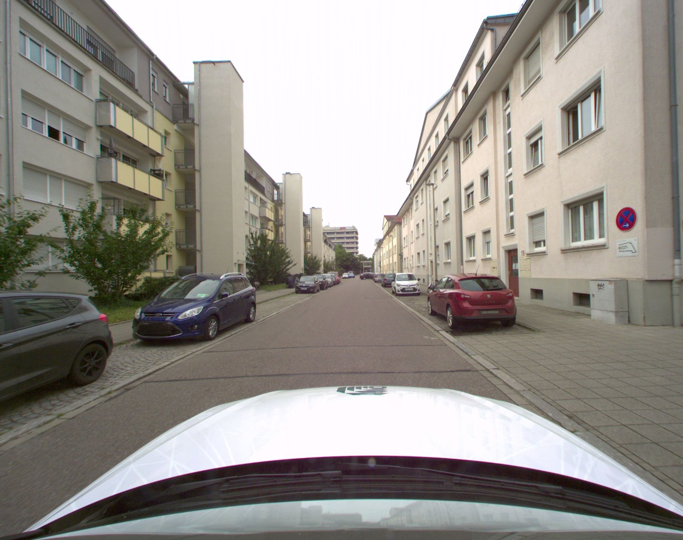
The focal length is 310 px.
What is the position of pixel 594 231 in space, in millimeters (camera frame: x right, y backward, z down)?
(7293, -8417, -1101)

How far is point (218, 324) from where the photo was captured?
831 centimetres

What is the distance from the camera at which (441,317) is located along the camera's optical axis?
953 cm

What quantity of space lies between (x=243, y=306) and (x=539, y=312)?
932cm

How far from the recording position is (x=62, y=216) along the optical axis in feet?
45.7

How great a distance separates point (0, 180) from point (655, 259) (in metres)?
20.4

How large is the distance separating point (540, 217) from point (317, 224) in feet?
199

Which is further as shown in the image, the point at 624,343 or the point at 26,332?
the point at 624,343

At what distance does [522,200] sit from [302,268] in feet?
119

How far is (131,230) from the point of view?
14023 millimetres

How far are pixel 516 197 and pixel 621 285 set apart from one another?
6603mm

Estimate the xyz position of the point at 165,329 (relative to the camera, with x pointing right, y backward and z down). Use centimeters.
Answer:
(-396, -717, 133)

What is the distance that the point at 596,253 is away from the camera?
26.6 ft

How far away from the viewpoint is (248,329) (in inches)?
360

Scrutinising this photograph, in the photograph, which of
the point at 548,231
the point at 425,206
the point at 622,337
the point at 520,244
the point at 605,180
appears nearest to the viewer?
the point at 622,337

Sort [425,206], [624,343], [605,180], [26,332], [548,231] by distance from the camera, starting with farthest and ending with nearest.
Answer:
[425,206] → [548,231] → [605,180] → [624,343] → [26,332]

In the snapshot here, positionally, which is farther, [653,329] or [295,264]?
[295,264]

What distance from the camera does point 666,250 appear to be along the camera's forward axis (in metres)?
6.61

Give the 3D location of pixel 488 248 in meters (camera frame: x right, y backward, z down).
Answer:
(7.99, -16.12, -1.14)

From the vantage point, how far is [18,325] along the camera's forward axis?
157 inches

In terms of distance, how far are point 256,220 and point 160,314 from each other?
1328 inches

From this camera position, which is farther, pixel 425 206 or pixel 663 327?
pixel 425 206

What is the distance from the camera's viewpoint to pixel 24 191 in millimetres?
12625
